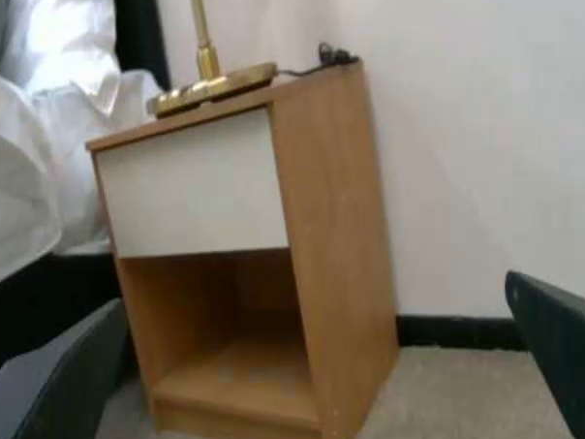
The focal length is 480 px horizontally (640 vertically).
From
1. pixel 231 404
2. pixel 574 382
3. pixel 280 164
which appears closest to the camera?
pixel 574 382

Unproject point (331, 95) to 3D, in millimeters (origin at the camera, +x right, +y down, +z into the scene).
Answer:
(61, -144, 756)

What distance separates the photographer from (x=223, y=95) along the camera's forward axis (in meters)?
0.73

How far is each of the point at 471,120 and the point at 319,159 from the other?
0.28m

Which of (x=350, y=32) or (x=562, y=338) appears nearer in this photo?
(x=562, y=338)

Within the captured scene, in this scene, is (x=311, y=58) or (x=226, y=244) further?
(x=311, y=58)

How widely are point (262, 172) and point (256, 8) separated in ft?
1.40

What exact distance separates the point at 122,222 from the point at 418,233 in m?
0.53

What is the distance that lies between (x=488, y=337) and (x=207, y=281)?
568 mm

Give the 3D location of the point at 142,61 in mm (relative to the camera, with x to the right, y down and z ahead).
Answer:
(-338, -266, 1080)

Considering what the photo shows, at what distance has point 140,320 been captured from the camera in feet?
2.89

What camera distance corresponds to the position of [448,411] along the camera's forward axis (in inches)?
30.02

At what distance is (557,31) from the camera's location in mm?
727

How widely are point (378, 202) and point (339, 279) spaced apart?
185 millimetres

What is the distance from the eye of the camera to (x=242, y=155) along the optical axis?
2.143 feet

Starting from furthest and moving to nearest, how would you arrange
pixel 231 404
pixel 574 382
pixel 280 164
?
pixel 231 404 → pixel 280 164 → pixel 574 382

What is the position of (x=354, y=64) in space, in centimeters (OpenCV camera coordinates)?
(10.1, -19.1, 80.2)

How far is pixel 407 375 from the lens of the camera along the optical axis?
2.853ft

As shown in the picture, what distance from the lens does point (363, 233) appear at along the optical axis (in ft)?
2.73

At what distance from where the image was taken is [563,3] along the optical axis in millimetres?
716

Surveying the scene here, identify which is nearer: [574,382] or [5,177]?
[574,382]

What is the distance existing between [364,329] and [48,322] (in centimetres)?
55.5

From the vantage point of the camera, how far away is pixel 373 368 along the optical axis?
2.750 ft
